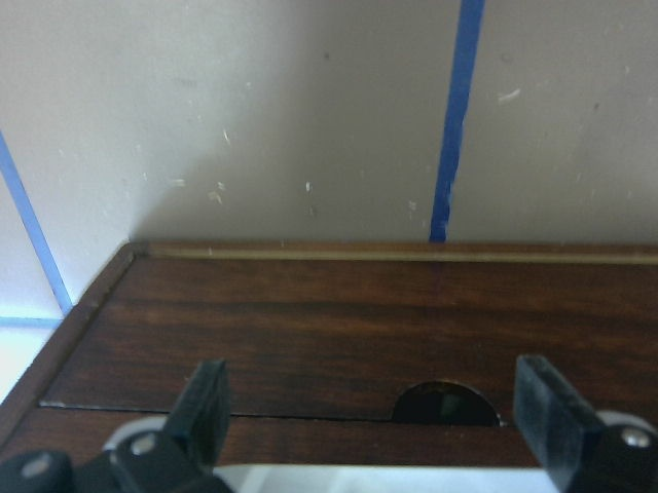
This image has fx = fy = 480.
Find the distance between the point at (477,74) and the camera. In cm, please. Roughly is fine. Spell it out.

twenty-two centimetres

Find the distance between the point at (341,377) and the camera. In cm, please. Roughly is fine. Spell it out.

twenty centimetres

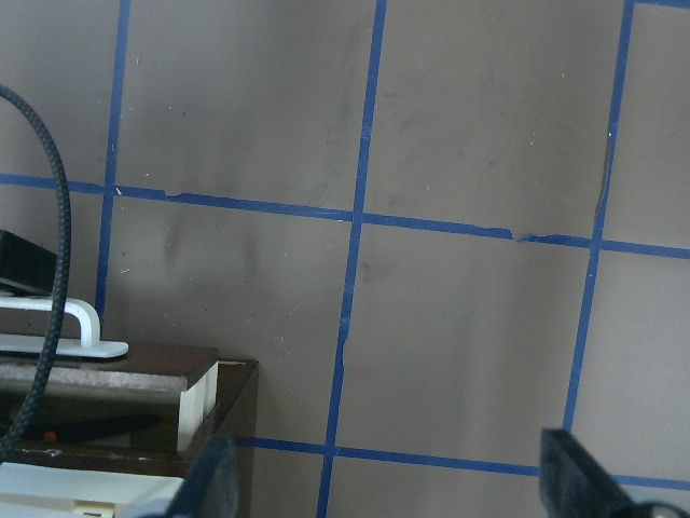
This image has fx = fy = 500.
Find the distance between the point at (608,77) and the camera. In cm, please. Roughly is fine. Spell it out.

forty-eight centimetres

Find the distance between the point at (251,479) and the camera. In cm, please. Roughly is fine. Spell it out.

fifty-one centimetres

